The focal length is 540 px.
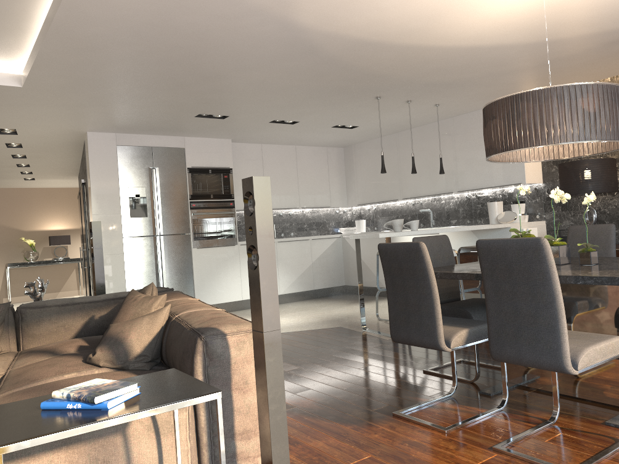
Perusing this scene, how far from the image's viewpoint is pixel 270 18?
144 inches

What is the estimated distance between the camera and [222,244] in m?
7.91

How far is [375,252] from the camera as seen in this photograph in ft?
27.2

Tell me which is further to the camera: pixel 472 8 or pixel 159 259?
pixel 159 259

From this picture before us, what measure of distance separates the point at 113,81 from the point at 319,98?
2.05 meters

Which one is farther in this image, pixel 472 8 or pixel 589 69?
pixel 589 69

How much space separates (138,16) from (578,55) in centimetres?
372

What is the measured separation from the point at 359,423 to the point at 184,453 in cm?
102

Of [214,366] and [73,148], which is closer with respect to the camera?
[214,366]

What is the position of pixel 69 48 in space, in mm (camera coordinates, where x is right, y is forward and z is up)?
(-1717, 4110, 1328)

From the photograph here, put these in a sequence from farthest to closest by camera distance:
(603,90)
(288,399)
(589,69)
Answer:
(589,69)
(288,399)
(603,90)

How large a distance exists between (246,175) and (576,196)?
4732 millimetres

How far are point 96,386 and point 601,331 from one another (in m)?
2.44

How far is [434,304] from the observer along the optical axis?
2.68m

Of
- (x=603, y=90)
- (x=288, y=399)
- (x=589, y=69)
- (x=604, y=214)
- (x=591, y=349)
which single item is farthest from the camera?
(x=604, y=214)

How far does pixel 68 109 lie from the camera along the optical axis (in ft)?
19.3

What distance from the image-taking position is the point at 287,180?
8.81 metres

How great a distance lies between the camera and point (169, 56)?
171 inches

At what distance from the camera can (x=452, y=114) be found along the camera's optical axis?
708cm

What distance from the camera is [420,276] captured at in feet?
8.94

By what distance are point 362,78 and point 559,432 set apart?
3.68 metres

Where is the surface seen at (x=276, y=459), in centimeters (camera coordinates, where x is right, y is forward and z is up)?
(-12, 205, -85)

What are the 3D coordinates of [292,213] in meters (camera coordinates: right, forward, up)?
(-0.28, 9.21, 0.31)
